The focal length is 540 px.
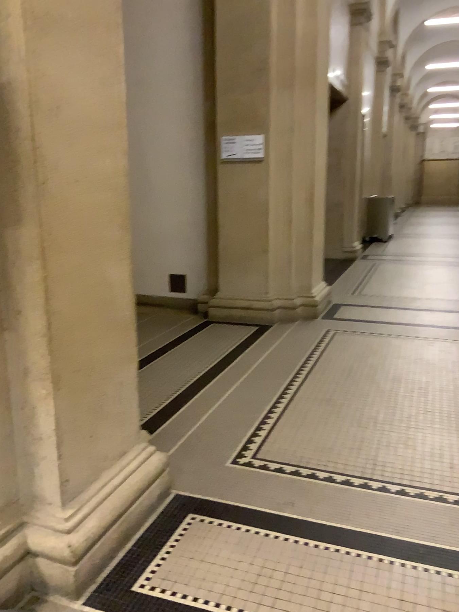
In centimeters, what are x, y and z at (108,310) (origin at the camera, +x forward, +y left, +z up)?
(208, 46, -2)

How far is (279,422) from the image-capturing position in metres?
3.18

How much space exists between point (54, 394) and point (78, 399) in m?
0.12

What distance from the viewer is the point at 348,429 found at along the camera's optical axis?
307cm

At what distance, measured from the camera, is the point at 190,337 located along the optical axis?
4.99 meters

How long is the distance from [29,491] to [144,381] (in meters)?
1.96

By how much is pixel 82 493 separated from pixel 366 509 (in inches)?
46.7

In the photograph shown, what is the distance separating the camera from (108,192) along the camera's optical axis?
201cm

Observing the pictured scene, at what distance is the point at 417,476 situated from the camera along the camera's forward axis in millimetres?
2592

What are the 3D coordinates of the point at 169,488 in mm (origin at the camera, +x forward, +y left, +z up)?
(2492, 272, -831)

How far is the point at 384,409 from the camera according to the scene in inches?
131

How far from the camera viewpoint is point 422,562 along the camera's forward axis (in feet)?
6.62

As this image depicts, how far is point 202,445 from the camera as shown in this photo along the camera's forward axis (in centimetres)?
291

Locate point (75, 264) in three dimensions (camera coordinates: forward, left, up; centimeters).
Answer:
(185, 52, 14)

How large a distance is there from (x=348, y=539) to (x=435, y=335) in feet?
10.4

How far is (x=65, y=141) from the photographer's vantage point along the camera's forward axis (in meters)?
1.75

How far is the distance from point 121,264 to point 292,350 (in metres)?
2.64

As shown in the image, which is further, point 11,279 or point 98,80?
point 98,80

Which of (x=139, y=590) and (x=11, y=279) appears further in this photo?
(x=139, y=590)

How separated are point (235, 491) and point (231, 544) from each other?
37 centimetres

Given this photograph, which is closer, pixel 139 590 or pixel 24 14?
pixel 24 14
